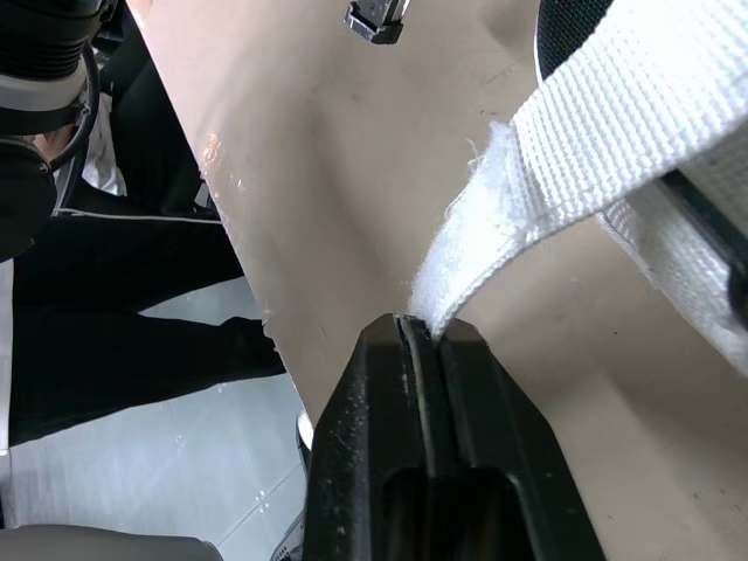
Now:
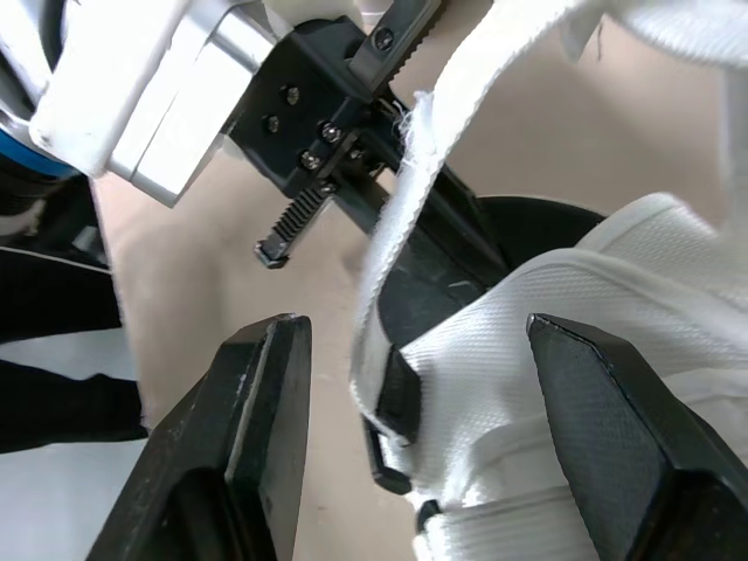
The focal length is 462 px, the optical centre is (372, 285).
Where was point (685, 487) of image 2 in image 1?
on the gripper
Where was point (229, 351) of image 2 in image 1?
on the gripper
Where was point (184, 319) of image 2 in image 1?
[291, 199]
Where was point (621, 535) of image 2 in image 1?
on the gripper
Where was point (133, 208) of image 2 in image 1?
[210, 96]
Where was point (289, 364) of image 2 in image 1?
on the gripper
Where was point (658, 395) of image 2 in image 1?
on the gripper
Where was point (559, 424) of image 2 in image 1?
on the gripper
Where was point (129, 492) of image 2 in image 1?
on the gripper
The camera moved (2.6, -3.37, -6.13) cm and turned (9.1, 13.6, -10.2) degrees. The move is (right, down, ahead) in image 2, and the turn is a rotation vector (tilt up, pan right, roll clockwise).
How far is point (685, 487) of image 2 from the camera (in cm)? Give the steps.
In image 1: it moves with the camera, so can't triangulate
Depth ~ 5.8 cm
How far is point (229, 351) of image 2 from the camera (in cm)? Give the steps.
In image 1: it moves with the camera, so can't triangulate
Depth ~ 7.5 cm
